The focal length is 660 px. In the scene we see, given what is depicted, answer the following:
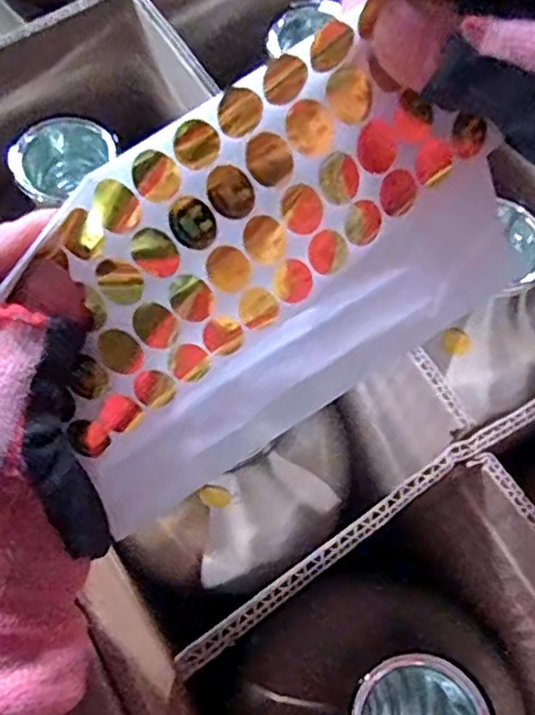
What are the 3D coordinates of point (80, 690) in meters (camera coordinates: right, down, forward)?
(-0.054, 0.097, 0.183)

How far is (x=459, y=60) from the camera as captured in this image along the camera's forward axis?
166mm

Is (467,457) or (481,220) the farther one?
(467,457)

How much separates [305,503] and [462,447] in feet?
0.307

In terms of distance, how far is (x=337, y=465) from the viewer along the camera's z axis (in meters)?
0.341

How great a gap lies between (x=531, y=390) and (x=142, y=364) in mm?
240

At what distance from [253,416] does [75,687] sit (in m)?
0.099

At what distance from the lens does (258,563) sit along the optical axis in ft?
1.043

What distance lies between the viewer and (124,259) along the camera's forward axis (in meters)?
0.182

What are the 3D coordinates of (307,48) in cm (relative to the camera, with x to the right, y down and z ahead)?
(0.9, -7.2, 16.5)

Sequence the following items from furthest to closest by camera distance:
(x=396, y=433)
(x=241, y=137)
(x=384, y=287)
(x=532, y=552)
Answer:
(x=396, y=433) → (x=532, y=552) → (x=384, y=287) → (x=241, y=137)

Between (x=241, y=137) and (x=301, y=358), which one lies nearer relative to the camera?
(x=241, y=137)

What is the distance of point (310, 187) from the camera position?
187 millimetres

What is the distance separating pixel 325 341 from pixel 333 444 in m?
0.134

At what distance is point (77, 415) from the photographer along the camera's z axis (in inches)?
7.76

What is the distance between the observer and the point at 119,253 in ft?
0.594

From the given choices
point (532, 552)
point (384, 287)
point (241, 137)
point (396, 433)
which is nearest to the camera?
point (241, 137)

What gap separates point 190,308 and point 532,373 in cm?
23.0

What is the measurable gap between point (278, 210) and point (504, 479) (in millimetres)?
140

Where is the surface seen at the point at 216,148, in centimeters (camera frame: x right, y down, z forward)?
(-1.3, -5.2, 17.6)

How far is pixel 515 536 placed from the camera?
254mm

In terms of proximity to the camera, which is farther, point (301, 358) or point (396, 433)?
point (396, 433)

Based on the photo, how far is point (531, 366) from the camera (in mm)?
352
